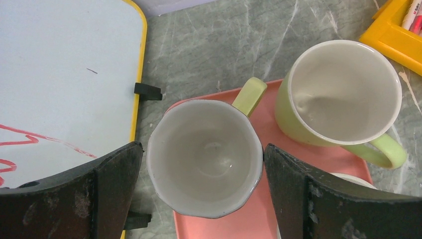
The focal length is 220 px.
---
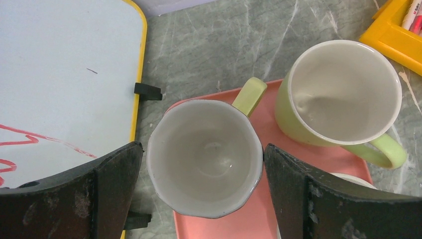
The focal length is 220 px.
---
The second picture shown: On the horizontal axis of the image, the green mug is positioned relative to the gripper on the right.
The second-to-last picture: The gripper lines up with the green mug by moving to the right.
